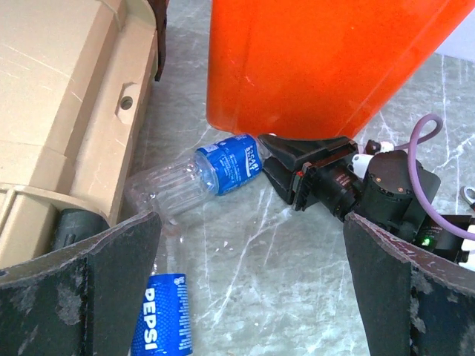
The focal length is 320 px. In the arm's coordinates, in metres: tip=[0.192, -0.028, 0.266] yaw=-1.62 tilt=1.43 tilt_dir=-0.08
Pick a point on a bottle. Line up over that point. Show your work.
Bottle: at (167, 189)
Where the gripper would land: (201, 305)
Offset right in the picture ≈ -0.060 m
Offset up in the picture ≈ 0.141 m
Picture right, in the arm's axes = (cos(yaw), sin(yaw)) = (cos(-1.62), sin(-1.62)) = (-0.049, -0.999)
Picture up, in the arm's axes = (-sin(yaw), cos(yaw)) = (0.999, -0.049)
Move = offset right × picture right + offset up × picture up = -0.060 × (-0.049, -0.999) + 0.141 × (0.999, -0.049) = (0.144, 0.053) m
New position = tip + move = (0.192, -0.028) + (0.144, 0.053) = (0.336, 0.025) m
Length of the move = √(0.144² + 0.053²) = 0.153 m
Lined up before the move (within 0.02 m)? 0.153 ≥ 0.02, so no
